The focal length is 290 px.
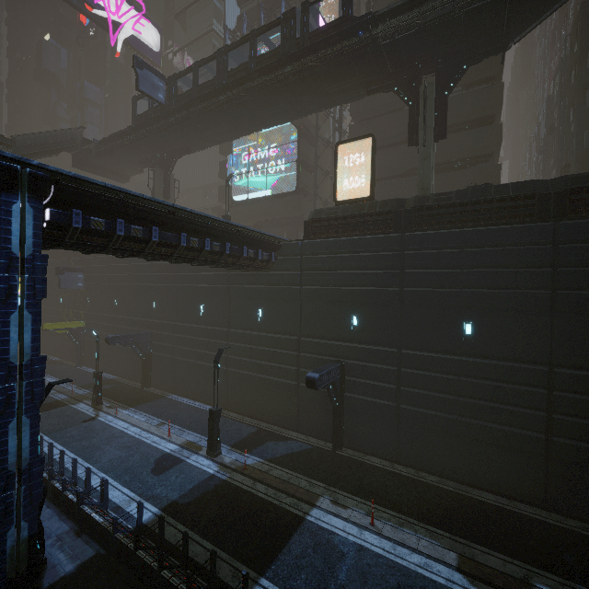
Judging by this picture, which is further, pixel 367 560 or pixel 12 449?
pixel 367 560

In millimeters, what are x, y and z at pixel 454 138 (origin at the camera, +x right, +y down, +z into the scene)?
(12665, -12373, 23359)

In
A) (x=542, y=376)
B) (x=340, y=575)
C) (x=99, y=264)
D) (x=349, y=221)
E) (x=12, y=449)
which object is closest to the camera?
(x=12, y=449)

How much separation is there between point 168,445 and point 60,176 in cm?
1419

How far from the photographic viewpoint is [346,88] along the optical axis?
20.8 metres

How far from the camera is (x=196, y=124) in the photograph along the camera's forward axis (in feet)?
84.8

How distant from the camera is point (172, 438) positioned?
56.5ft

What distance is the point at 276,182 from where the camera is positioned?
1252 inches

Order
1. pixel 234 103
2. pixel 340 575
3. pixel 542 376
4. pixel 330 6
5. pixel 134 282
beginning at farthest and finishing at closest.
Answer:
pixel 330 6, pixel 134 282, pixel 234 103, pixel 542 376, pixel 340 575

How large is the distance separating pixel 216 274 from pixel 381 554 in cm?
1798

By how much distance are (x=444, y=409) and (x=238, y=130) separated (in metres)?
26.8

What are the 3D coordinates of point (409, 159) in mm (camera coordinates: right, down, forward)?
(9769, -11495, 25109)

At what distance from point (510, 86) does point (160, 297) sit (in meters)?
91.1

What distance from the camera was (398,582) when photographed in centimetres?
902

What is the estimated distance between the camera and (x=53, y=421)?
62.6 ft

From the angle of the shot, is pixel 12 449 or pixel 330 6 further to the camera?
pixel 330 6

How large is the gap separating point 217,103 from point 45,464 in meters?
25.6

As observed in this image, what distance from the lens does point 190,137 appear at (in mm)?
28078

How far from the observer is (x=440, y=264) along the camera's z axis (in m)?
14.2

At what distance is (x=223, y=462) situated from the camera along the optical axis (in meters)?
15.0

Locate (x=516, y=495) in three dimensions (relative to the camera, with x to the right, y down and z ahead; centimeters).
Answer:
(967, 875, 1281)

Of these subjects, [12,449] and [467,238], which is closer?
[12,449]

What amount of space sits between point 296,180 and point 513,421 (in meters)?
26.4
